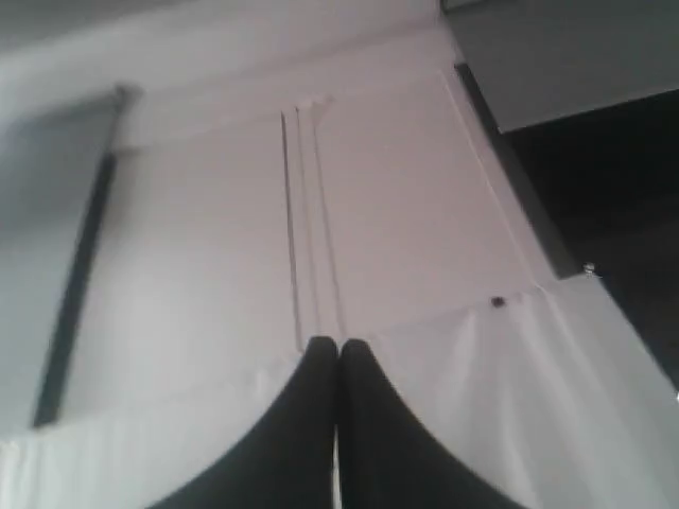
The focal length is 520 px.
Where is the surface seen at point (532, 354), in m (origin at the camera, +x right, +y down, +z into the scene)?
(0.183, 0.118, 0.498)

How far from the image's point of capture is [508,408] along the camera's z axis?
0.468 m

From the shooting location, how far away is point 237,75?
1.012 m

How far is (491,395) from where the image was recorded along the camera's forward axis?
481 millimetres

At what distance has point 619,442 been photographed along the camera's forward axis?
16.66 inches

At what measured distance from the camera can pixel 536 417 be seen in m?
0.456

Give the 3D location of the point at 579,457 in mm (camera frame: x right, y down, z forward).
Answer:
(194, 182, 424)

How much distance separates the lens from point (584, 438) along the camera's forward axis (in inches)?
17.03

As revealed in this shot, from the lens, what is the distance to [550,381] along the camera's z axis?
0.475 meters

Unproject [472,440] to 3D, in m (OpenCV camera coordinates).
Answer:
(0.116, 0.182, 0.456)

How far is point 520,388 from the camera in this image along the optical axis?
478mm

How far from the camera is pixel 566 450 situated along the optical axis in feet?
1.413
